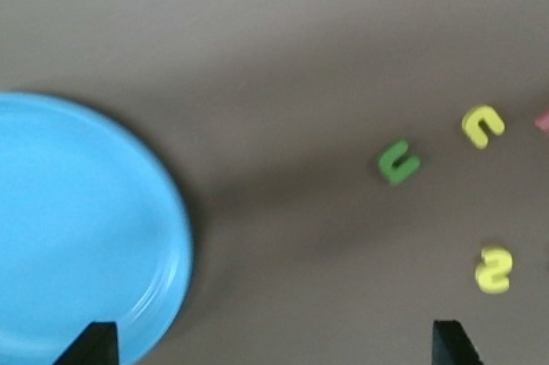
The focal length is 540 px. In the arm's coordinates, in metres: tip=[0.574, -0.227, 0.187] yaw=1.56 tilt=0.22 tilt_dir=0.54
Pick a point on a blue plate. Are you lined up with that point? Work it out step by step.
Blue plate: pixel (25, 221)
Going straight down, the gripper lands at: (260, 147)
Offset right in the picture ≈ -0.149 m
Offset up in the picture ≈ -0.037 m
Picture right, in the arm's axes = (cos(yaw), sin(yaw)) = (cos(1.56), sin(1.56)) = (0.011, 1.000)
Picture up, in the arm's axes = (-sin(yaw), cos(yaw)) = (-1.000, 0.011)
Move = offset right * picture right + offset up * picture up = -0.149 * (0.011, 1.000) + (-0.037) * (-1.000, 0.011) = (0.035, -0.149) m
New position = tip + move = (0.574, -0.227) + (0.035, -0.149) = (0.609, -0.376) m
Length of the move = sqrt(0.035^2 + (-0.149)^2) = 0.153 m
Lined up (within 0.02 m)? 0.153 >= 0.02, so no
